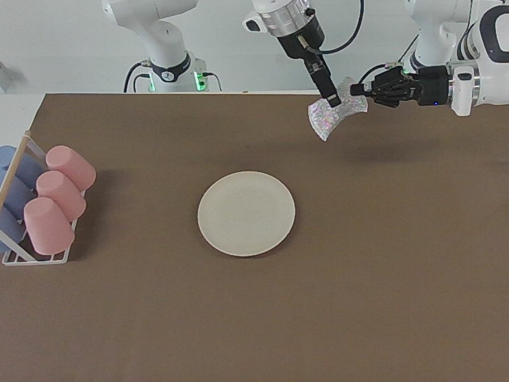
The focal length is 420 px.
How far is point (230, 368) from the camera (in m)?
0.81
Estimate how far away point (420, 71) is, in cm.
78.0
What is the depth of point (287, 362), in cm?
81.9
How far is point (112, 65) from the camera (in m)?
1.91
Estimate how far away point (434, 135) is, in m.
1.16
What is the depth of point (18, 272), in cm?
90.9
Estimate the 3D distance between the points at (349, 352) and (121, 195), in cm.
64.8
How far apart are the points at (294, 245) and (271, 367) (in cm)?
26.2
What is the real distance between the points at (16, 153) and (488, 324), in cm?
104.4
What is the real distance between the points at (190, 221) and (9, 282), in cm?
39.3
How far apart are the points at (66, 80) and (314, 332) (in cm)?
174.1
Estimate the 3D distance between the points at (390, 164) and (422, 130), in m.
0.16
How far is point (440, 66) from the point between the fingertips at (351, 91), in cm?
17.3
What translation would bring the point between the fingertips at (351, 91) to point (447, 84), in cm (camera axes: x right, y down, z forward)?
17.5, -0.6, -3.5
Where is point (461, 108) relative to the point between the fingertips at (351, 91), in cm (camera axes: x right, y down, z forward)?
18.3, 4.7, -8.6
